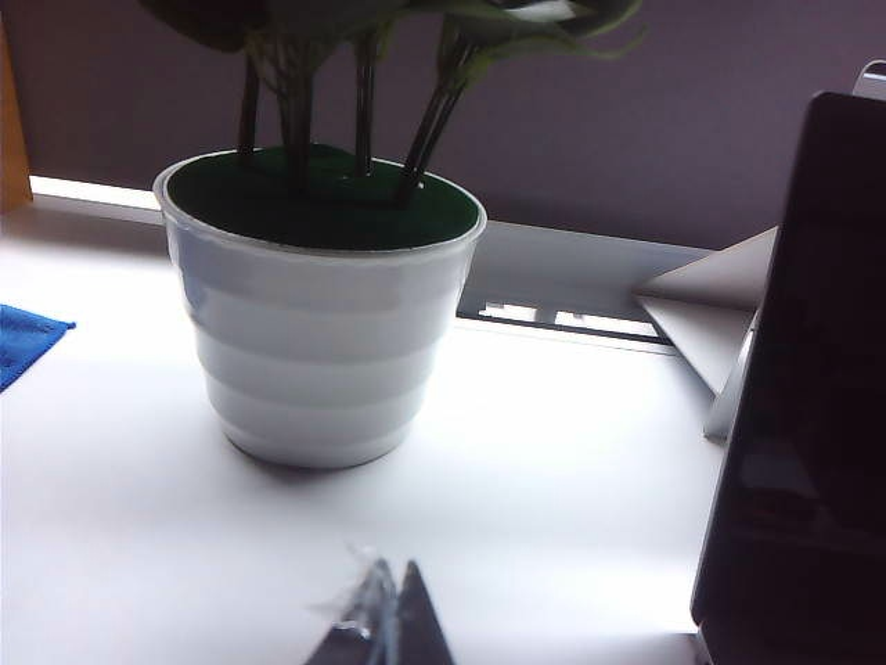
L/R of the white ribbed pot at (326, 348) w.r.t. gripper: left
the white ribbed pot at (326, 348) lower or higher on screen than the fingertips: higher
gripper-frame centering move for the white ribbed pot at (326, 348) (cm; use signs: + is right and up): [-5.0, -6.3]
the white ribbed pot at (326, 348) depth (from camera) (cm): 28.3
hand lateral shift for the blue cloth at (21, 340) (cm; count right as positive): -26.4
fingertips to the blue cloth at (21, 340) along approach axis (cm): 27.6
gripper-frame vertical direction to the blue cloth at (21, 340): down
